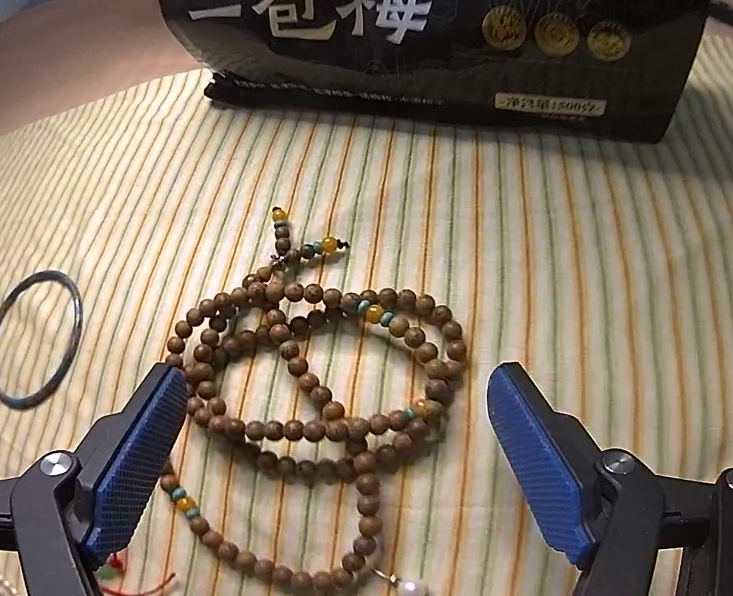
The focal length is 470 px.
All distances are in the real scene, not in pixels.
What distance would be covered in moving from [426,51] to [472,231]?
0.072 metres

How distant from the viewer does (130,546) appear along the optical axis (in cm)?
13.6

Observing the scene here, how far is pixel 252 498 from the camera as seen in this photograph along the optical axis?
14.0 cm

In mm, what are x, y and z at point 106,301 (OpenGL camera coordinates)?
(-114, -4, -182)

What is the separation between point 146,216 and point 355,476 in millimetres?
151

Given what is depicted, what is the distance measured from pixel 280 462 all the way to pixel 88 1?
52.0 centimetres

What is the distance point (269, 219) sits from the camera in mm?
185

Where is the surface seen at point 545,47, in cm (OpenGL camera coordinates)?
(6.8, 9.0, -14.4)

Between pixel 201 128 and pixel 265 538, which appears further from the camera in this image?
pixel 201 128

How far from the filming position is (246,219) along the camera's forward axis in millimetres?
187

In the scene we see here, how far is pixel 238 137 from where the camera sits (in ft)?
0.692

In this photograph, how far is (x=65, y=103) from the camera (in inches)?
10.74

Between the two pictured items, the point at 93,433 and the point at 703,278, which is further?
the point at 703,278

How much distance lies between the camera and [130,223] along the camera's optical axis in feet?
0.657

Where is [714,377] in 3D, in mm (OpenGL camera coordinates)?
(121, -32, -127)

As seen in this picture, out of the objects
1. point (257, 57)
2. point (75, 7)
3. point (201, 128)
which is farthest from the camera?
point (75, 7)

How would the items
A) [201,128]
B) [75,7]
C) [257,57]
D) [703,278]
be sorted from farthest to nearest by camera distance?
[75,7] → [201,128] → [257,57] → [703,278]

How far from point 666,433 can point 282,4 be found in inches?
8.54

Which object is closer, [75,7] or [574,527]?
[574,527]

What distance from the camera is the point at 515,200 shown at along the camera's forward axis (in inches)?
6.67

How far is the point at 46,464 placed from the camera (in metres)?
0.069

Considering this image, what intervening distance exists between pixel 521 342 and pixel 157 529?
14.0 centimetres

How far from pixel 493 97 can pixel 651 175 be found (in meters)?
0.075
